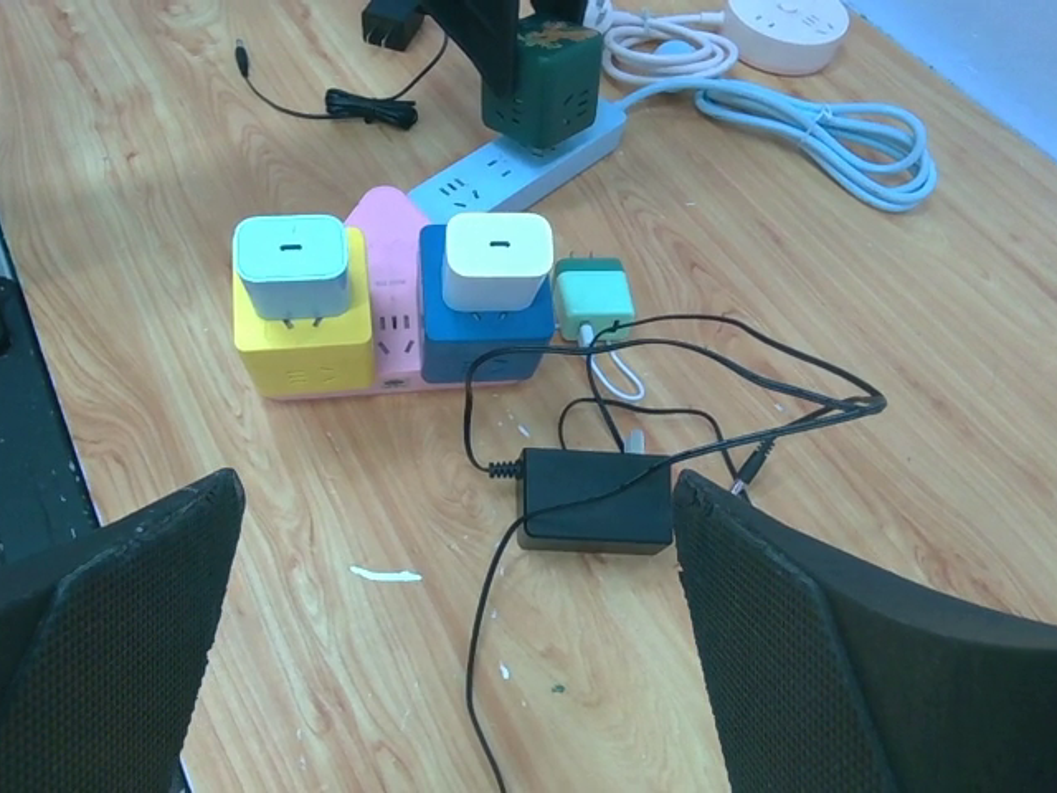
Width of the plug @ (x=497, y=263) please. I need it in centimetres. 4.3 cm
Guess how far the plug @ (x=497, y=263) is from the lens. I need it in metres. 0.280 m
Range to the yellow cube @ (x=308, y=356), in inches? 12.3 in
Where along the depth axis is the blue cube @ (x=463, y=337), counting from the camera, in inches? 12.4 in
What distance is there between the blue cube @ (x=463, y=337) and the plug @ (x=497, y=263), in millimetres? 46 mm
